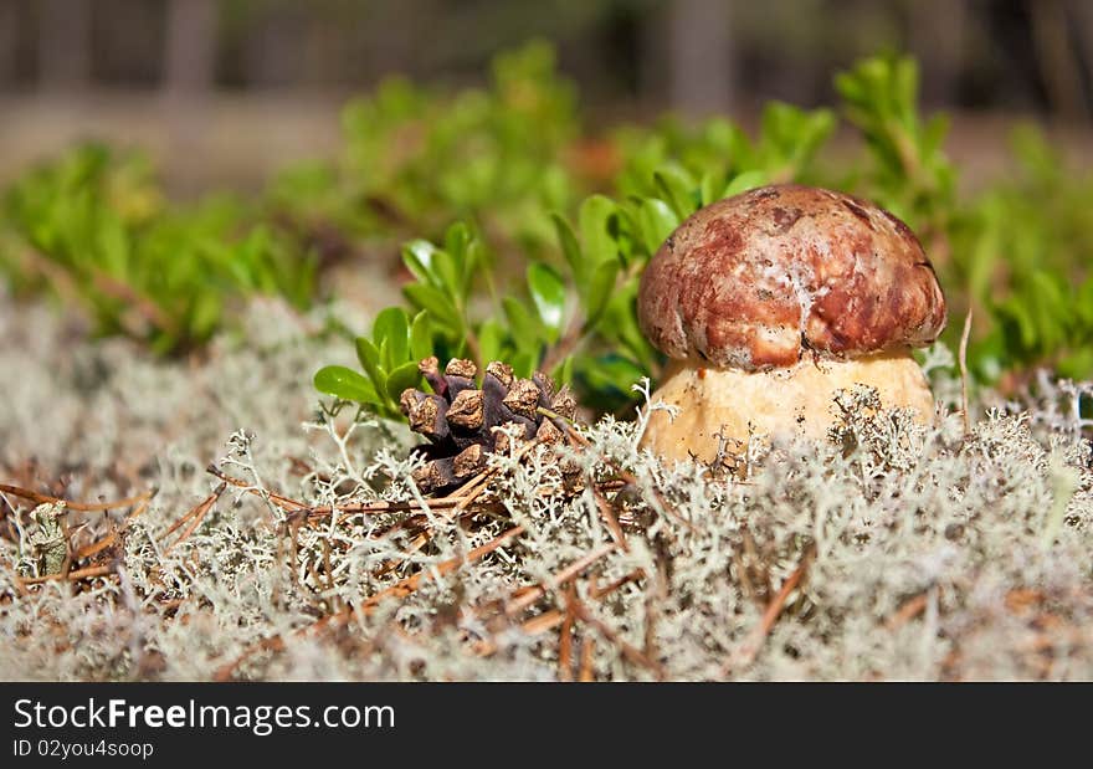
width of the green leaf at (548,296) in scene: 0.9 centimeters
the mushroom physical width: 6.5 centimeters
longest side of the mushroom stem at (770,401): 6.5 centimeters
